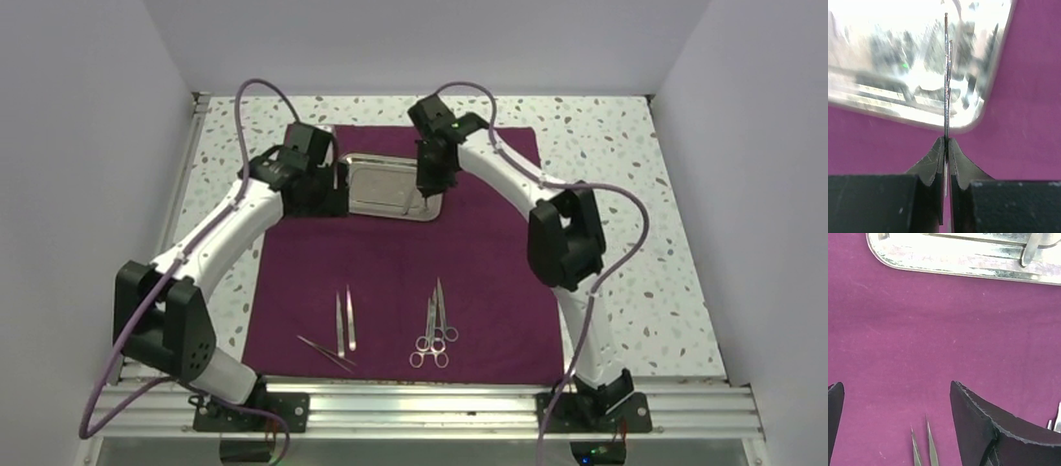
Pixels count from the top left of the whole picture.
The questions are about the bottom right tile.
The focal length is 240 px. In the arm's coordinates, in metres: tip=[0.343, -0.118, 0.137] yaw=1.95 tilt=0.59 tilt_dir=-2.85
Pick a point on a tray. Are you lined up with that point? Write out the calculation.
Tray: at (894, 257)
Where the gripper would land: (895, 339)
Offset right in the picture ≈ 0.000 m
Offset up in the picture ≈ 0.086 m
Picture right, in the arm's axes = (cos(yaw), sin(yaw)) = (cos(1.95), sin(1.95)) = (-0.370, 0.929)
Picture up, in the arm's axes = (-sin(yaw), cos(yaw)) = (-0.929, -0.370)
Move = offset right × picture right + offset up × picture up = 0.000 × (-0.370, 0.929) + 0.086 × (-0.929, -0.370) = (-0.080, -0.032) m
New position = tip + move = (0.343, -0.118) + (-0.080, -0.032) = (0.263, -0.150) m
Distance to move = √((-0.080)² + (-0.032)²) = 0.086 m
Lined up (within 0.02 m)? 0.086 ≥ 0.02, so no
